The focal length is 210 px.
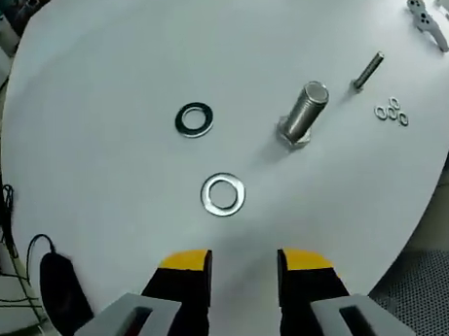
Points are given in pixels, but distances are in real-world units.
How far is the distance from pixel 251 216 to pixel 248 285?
0.06 m

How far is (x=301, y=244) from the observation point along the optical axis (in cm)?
15.2

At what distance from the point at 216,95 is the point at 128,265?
17.8 cm

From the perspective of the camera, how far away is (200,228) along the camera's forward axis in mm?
159

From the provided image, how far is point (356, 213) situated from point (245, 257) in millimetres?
106

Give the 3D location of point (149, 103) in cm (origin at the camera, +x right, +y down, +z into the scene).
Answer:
(-7.7, -6.4, 19.1)

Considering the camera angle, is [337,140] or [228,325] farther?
[337,140]

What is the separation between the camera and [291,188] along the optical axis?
0.540 feet

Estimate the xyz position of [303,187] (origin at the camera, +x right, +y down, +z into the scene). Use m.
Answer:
(0.066, 0.017, 0.164)

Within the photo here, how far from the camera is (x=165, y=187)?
0.17 m

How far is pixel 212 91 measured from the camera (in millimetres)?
192

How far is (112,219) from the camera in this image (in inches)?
6.43

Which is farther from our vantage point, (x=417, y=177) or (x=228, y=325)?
(x=417, y=177)

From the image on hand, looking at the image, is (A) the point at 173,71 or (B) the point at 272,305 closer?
(B) the point at 272,305

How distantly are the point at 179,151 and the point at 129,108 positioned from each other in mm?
77

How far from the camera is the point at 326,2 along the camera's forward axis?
24.5 cm

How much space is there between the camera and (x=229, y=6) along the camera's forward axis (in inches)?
9.23
